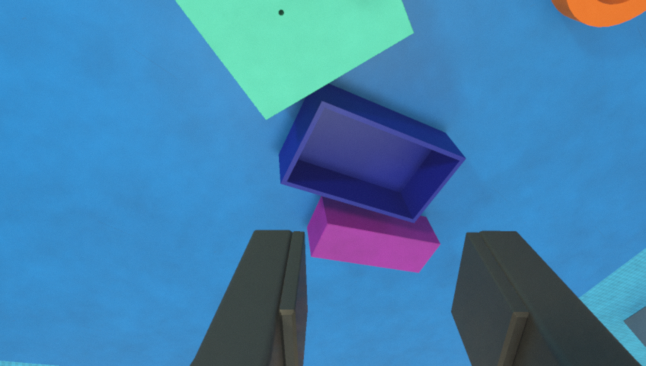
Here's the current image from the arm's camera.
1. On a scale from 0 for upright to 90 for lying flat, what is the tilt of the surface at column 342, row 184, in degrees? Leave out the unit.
0
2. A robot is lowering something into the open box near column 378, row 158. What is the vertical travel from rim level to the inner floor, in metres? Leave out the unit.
0.047
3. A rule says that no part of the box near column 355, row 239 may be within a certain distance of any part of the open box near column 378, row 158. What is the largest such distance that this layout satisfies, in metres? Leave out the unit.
0.025
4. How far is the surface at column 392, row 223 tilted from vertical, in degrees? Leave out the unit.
0
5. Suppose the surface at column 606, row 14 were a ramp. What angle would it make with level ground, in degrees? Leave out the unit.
0
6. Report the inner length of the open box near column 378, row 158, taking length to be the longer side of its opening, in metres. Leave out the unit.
0.152
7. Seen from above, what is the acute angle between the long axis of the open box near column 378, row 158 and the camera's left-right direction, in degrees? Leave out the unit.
26
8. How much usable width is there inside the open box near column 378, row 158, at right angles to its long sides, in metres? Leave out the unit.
0.084
